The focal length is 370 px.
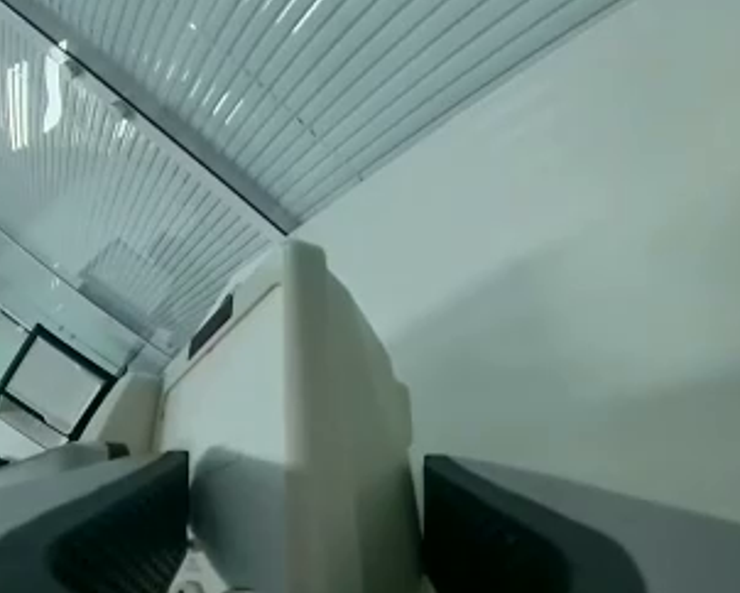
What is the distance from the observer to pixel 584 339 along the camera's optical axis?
14.8 centimetres

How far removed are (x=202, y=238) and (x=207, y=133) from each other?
0.255 metres

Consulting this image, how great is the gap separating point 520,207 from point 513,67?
20.6 centimetres

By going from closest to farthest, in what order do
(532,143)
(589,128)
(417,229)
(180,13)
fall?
1. (589,128)
2. (532,143)
3. (417,229)
4. (180,13)

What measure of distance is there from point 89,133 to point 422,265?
26.32 inches

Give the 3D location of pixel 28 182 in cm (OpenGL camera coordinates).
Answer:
(-91.8, 30.2, -71.2)

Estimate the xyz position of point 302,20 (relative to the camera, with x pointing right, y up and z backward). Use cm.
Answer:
(-6.3, 30.0, -33.6)

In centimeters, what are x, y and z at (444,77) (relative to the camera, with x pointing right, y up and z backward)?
(8.6, 22.8, -35.6)

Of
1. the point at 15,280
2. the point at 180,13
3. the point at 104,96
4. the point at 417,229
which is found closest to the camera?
the point at 417,229

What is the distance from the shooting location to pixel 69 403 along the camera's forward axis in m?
1.440

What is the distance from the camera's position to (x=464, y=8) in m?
0.296

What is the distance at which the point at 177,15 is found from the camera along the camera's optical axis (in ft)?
1.138

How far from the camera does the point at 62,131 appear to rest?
53.0 centimetres

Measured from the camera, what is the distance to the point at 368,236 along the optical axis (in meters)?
0.358

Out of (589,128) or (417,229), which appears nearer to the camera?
(589,128)

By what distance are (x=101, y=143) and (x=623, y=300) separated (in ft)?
2.524

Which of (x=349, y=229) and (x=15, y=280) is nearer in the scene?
(x=349, y=229)

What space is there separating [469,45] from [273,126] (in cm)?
27.1

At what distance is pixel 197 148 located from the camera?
19.99 inches

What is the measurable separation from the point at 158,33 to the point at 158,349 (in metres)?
1.399

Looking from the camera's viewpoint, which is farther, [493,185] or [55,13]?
[55,13]

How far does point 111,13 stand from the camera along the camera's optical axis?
0.346 meters

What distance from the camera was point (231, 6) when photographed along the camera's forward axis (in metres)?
0.332
